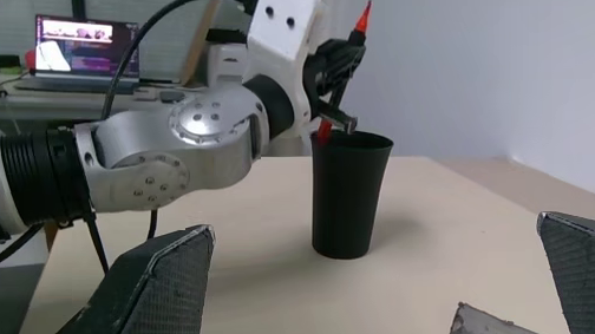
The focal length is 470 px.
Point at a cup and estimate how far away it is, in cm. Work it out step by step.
Pixel: (351, 191)
Edges: (313, 187), (377, 201)
Size in the image = √((377 - 313)² + (201 - 187)²) = 66 px
True size ≈ 6.1 cm
Depth = focal length · true size / size in the image = 470 · 6.1 / 66 = 43.4 cm
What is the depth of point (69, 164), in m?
0.281
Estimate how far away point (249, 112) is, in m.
0.321
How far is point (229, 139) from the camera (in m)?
0.309
